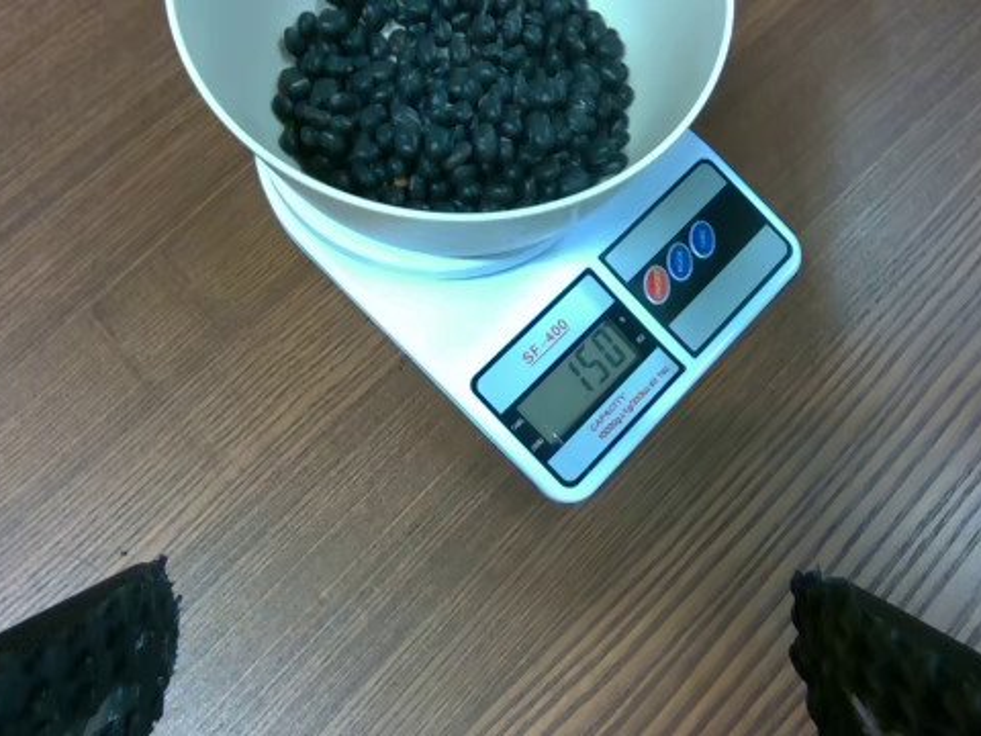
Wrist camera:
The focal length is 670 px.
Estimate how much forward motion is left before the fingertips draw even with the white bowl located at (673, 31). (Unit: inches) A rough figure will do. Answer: Around 7 in
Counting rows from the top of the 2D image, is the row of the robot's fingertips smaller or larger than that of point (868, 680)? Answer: Smaller
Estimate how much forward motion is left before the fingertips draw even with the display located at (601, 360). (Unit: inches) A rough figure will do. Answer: Around 6 in
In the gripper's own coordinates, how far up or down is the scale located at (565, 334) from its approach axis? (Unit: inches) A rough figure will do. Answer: 1 in down
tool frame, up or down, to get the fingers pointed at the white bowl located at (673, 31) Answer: Up
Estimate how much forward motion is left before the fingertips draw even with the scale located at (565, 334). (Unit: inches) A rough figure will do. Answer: Around 7 in
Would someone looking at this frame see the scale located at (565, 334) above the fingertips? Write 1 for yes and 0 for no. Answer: 1
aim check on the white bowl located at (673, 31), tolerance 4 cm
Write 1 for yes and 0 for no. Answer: 0
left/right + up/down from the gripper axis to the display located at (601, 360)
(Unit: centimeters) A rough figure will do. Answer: 4 cm to the right, then 4 cm down
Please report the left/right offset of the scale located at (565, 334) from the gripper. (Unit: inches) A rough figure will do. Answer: 1 in to the right
